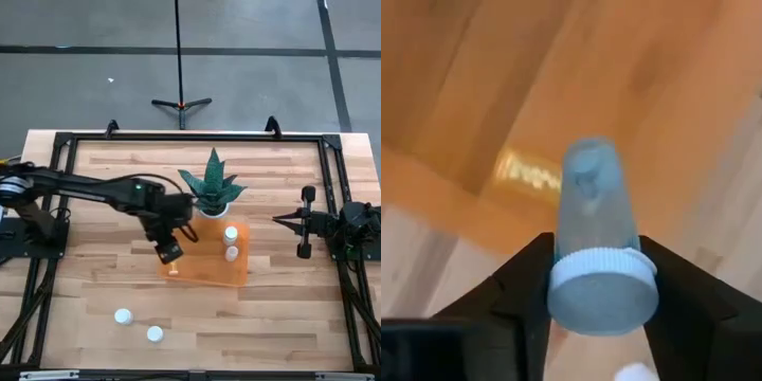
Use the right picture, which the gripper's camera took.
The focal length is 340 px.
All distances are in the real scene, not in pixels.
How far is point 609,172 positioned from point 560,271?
0.037 metres

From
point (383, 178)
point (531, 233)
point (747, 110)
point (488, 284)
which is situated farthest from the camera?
point (747, 110)

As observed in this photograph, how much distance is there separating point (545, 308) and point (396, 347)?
0.175 feet

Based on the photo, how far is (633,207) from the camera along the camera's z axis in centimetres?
25.1

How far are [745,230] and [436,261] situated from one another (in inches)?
9.94

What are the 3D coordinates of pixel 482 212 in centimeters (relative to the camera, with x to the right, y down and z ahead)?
(-5.4, 1.3, 21.0)

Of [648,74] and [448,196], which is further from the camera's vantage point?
[648,74]

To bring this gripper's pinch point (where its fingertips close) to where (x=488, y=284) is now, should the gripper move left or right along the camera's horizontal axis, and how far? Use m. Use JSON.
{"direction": "left", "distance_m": 0.026}

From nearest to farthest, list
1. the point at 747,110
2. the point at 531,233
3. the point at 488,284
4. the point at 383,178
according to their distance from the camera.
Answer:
the point at 488,284, the point at 383,178, the point at 531,233, the point at 747,110

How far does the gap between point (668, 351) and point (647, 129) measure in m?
0.181

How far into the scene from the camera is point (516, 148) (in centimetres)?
20.8

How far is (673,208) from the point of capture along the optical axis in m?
0.265

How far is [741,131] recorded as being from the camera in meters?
0.273

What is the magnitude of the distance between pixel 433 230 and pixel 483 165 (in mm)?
49

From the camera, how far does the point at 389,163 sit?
0.185 metres

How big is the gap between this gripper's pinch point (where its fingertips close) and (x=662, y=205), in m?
0.162

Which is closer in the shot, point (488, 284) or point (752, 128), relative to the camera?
point (488, 284)

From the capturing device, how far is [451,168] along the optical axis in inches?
7.76

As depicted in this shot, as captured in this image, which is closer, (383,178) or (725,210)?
(383,178)

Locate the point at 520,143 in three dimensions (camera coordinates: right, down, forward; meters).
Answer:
(-0.031, -0.029, 0.209)

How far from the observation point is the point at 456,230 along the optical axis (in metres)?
0.207

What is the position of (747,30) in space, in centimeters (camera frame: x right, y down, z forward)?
(12.8, -11.7, 25.1)

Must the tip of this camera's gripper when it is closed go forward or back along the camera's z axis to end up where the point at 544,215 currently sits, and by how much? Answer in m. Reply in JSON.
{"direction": "forward", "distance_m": 0.116}

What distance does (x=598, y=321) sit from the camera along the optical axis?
82 millimetres

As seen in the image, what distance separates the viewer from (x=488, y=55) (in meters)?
0.191

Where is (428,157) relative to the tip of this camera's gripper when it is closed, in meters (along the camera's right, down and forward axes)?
(-0.089, -0.039, 0.081)

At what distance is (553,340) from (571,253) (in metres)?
0.193
